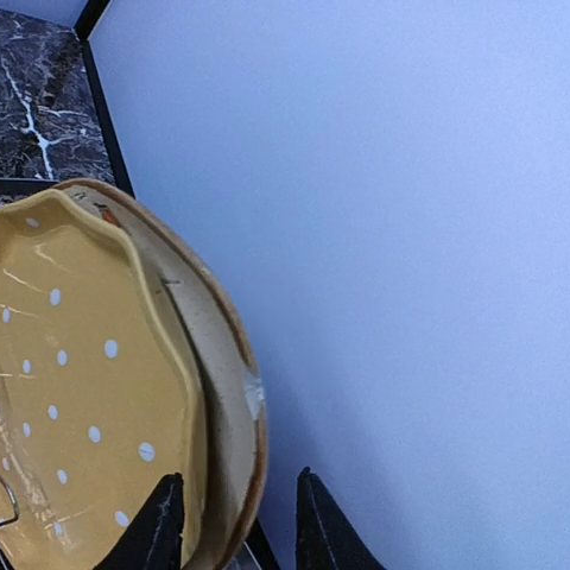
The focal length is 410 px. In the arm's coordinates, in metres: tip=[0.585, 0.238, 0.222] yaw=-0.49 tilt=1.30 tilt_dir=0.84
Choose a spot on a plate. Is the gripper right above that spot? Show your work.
Plate: at (64, 323)
Going straight down, the gripper lands at: (106, 526)
Gap right in the picture: about -0.043 m
Gap up in the picture: about 0.074 m
Picture right, in the arm's axes = (cos(yaw), sin(yaw)) = (cos(-0.49), sin(-0.49)) = (0.882, -0.471)
Picture up, in the arm's axes = (-sin(yaw), cos(yaw)) = (0.471, 0.882)
Move = gap right * picture right + gap up * picture up = -0.043 * (0.882, -0.471) + 0.074 * (0.471, 0.882) = (-0.003, 0.086) m
Target = tip + move = (0.585, 0.238) + (-0.003, 0.086) = (0.582, 0.324) m
Length of the move = sqrt((-0.003)^2 + 0.086^2) = 0.086 m
Lined up (within 0.02 m)? 0.086 >= 0.02, so no
